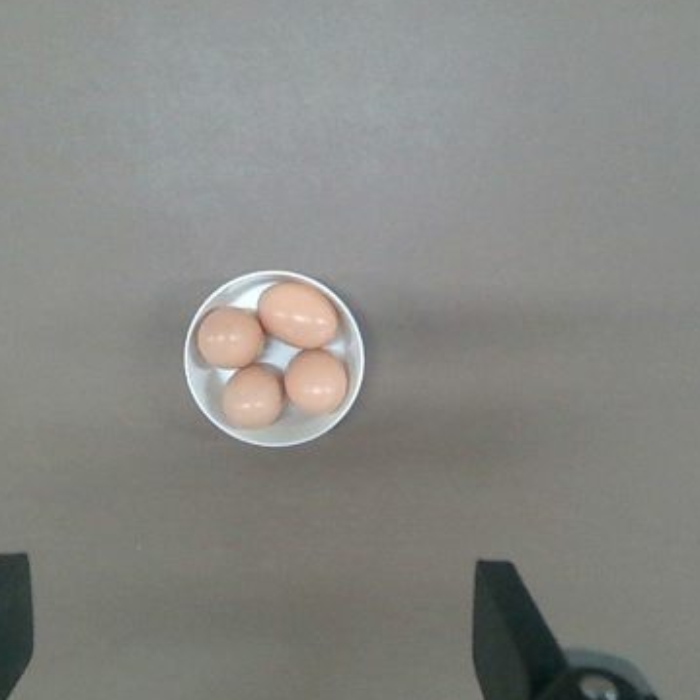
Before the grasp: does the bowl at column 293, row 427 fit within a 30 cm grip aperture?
Yes
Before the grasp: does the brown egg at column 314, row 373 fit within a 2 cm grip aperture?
No
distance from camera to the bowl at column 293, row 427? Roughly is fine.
Around 51 cm
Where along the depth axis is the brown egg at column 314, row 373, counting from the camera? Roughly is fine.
Around 50 cm
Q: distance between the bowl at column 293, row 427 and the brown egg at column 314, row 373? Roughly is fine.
Around 4 cm
